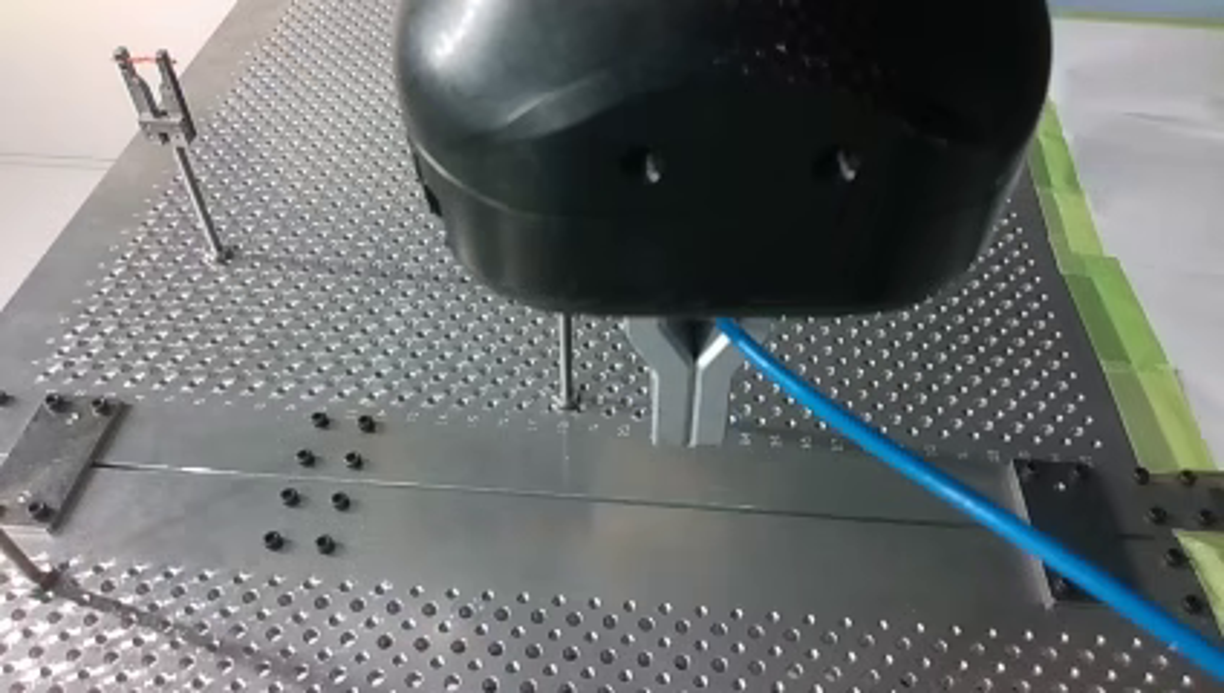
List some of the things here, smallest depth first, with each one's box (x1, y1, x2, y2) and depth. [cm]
metal post: [554, 312, 577, 410]; 58.5 cm
metal clip fixture: [113, 46, 234, 263]; 58.7 cm
metal post: [173, 147, 231, 263]; 67.4 cm

